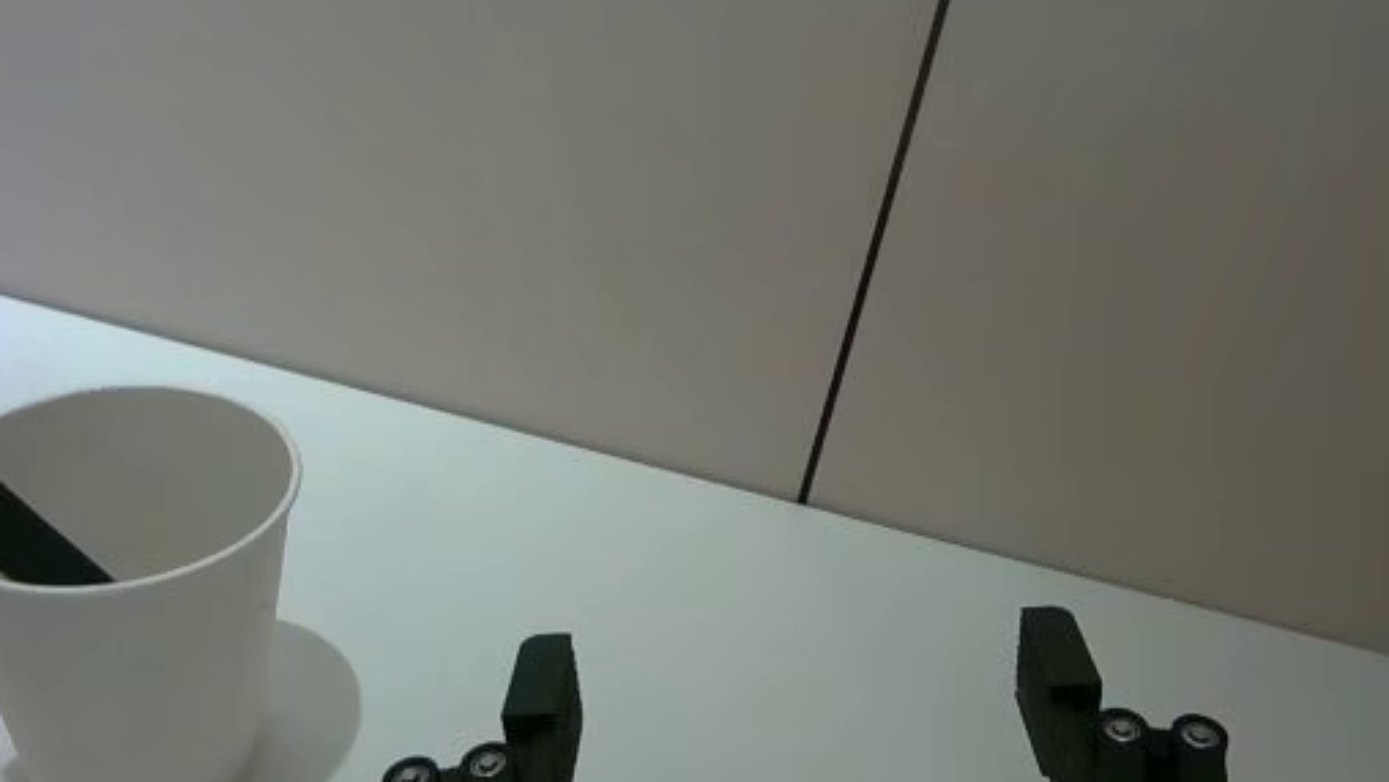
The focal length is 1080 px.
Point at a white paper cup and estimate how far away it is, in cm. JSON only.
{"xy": [127, 684], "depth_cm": 27.1}
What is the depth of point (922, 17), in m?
0.398
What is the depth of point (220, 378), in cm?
50.4
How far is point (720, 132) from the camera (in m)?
0.432
